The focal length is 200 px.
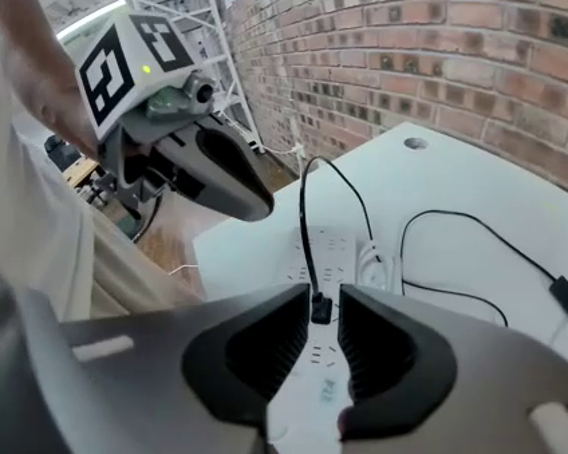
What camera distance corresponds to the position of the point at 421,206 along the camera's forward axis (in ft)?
0.907

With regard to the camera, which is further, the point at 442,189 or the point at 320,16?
the point at 320,16

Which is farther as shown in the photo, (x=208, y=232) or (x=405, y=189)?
(x=208, y=232)

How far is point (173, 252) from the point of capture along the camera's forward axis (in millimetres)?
1536

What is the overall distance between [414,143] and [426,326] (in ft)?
1.504

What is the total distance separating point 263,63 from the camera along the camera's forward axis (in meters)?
0.986

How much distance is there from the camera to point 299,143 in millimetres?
1185

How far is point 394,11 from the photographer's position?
0.255 m

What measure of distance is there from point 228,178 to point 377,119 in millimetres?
591

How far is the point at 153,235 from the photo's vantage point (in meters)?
1.757

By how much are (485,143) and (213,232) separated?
23.70 inches

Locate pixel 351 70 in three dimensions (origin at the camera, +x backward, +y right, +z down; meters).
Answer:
(-0.494, 0.200, -0.494)

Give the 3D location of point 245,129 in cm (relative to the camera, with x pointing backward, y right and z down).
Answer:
(-206.4, -45.0, -104.6)

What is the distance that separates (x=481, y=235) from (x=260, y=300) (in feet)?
1.019

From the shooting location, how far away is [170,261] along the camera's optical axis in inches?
58.27

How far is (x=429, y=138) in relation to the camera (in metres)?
0.371

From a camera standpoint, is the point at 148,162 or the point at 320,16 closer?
the point at 148,162
